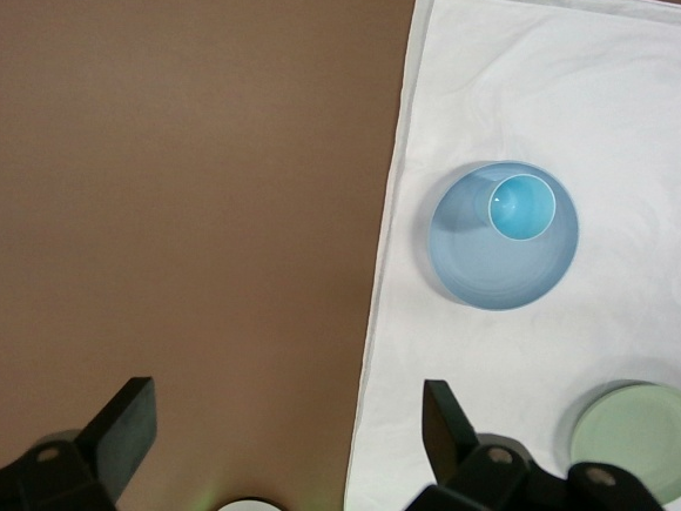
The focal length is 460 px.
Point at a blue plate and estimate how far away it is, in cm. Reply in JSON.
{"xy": [472, 257], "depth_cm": 61.1}
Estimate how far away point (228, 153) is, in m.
0.595
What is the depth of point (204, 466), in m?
0.676
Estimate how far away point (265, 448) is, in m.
0.670
